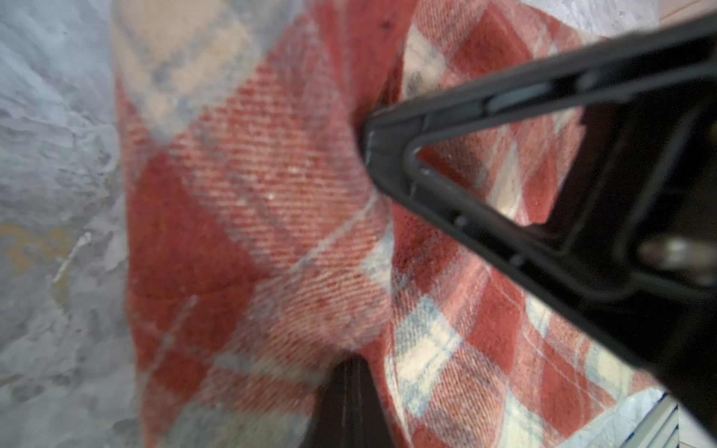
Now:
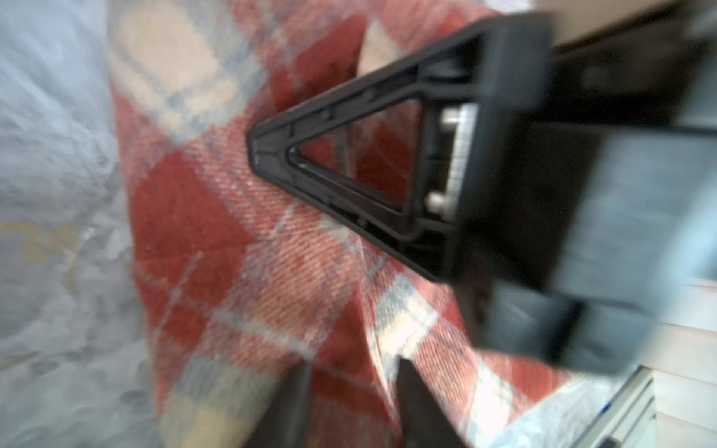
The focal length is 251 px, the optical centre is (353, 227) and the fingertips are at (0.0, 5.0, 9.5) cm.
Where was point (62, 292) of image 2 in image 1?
[51, 305]
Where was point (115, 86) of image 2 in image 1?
[116, 68]
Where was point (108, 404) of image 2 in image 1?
[99, 434]
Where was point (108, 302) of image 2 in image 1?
[104, 318]
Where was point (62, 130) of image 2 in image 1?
[59, 120]
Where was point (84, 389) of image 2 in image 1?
[72, 417]
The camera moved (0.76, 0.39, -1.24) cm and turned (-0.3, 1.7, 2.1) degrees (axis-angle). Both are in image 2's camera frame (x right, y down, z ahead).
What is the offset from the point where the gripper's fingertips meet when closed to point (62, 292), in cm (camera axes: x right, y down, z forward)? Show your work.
Same point in image 1: (51, 305)
Lens distortion: small
With the camera's turn undone = (51, 305) rotated by (0.3, -1.7, -2.1) degrees = (36, 318)
Parallax in x = 36 - 62 = -26 px
Pixels from centre = 36 - 353 = -317 px
Depth = (focal length * move right - pixels from centre * move ahead) / parallax = (251 * 0.76 - (-317) * (-1.24)) / (-26) = (190.76 - 393.08) / (-26) = -202.32 / (-26) = 7.8 cm
Right of the camera = (x - centre x) * depth / focal length = (62 - 353) * 7.8 / 251 = -9.0 cm
Down from the camera = (y - centre y) * depth / focal length = (292 - 227) * 7.8 / 251 = 2.0 cm
From the fingertips = (right, down, depth) - fingertips = (-9.0, 2.0, 7.8) - (0.0, 5.0, 9.5) = (-9.0, -3.0, -1.7) cm
If I closed now, would that point be between the fingertips? no
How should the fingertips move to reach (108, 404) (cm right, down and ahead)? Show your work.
Same point in image 1: (99, 434)
Lens distortion: small
With the camera's turn undone = (99, 434) rotated by (0.3, -1.7, -2.1) degrees = (93, 448)
Parallax in y = 448 - 404 = 44 px
Pixels from centre = 448 - 227 = 221 px
Depth = (focal length * move down - pixels from centre * move ahead) / parallax = (251 * 0.39 - 221 * (-1.24)) / 44 = (97.89 - (-274.04)) / 44 = 371.93 / 44 = 8.5 cm
Right of the camera: about -8.3 cm
Down from the camera: about 5.6 cm
From the fingertips = (right, down, depth) - fingertips = (-8.3, 5.6, 8.5) - (0.0, 5.0, 9.5) = (-8.3, 0.6, -1.0) cm
If I closed now, would that point be between the fingertips? no
